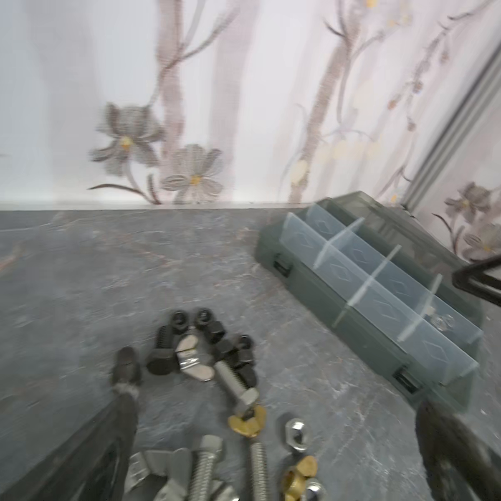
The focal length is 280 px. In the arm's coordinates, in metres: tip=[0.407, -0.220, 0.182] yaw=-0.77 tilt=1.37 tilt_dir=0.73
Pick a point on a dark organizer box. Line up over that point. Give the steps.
Dark organizer box: pixel (321, 299)
Spot straight below the gripper: below the image
Error right in the image ≈ 0.108 m
Error up in the image ≈ 0.191 m
Image right, in the arm's axes = (cos(yaw), sin(yaw)) = (cos(-0.77), sin(-0.77)) = (0.718, -0.696)
Image up, in the arm's axes = (-sin(yaw), cos(yaw)) = (0.696, 0.718)
Move = error right × image right + error up × image up = 0.108 × (0.718, -0.696) + 0.191 × (0.696, 0.718) = (0.210, 0.062) m
New position = tip + move = (0.407, -0.220) + (0.210, 0.062) = (0.617, -0.158) m
Length of the move = √(0.210² + 0.062²) = 0.219 m
Lined up before the move (within 0.02 m)? 0.219 ≥ 0.02, so no
